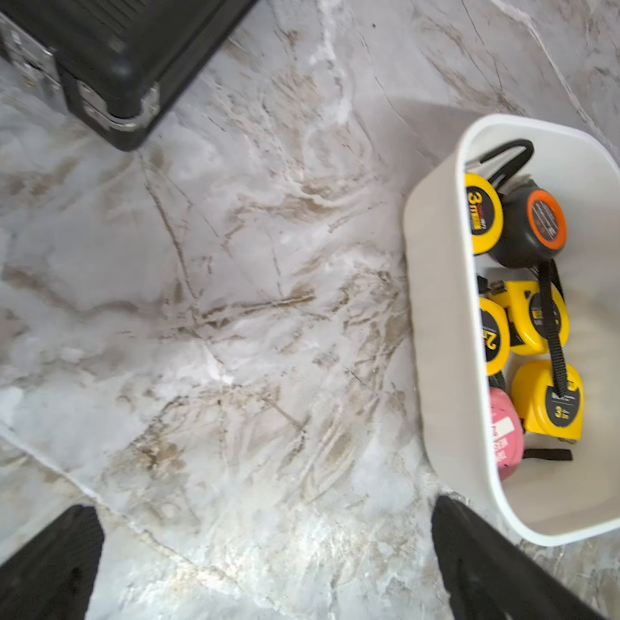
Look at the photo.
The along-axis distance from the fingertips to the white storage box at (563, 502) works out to 10 cm.
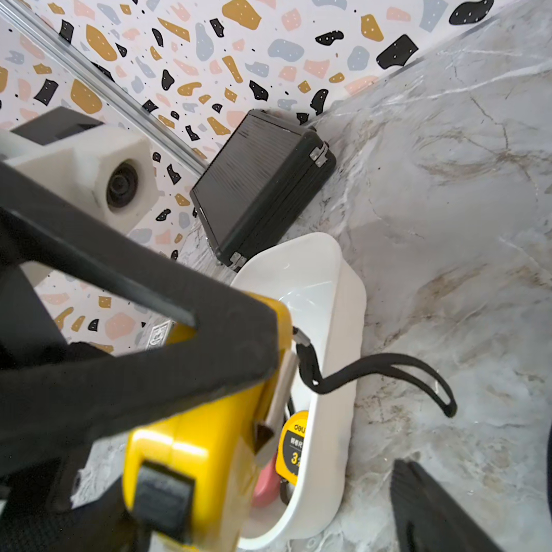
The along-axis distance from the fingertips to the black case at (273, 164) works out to 43 cm.
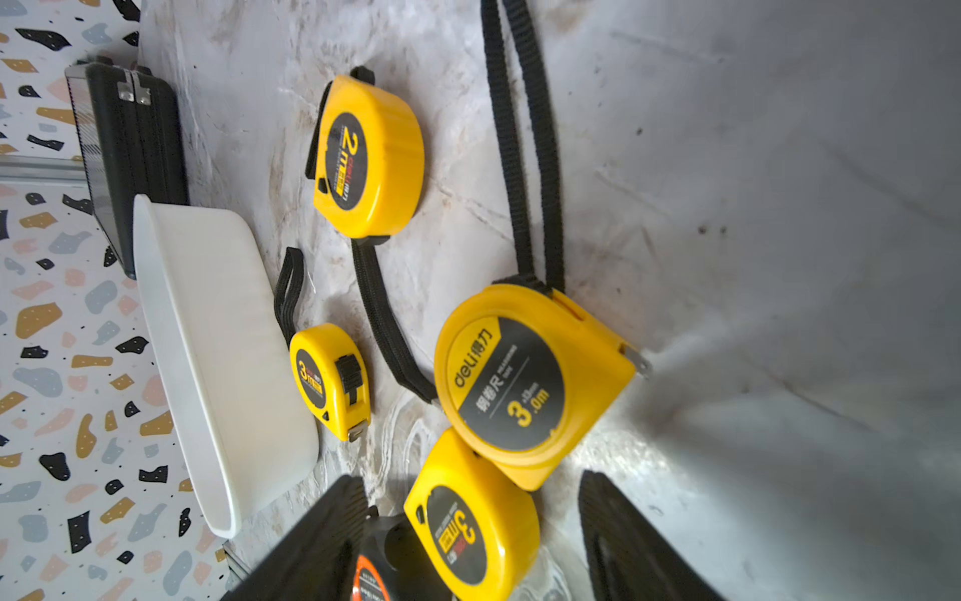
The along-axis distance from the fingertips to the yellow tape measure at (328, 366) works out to 8 cm.
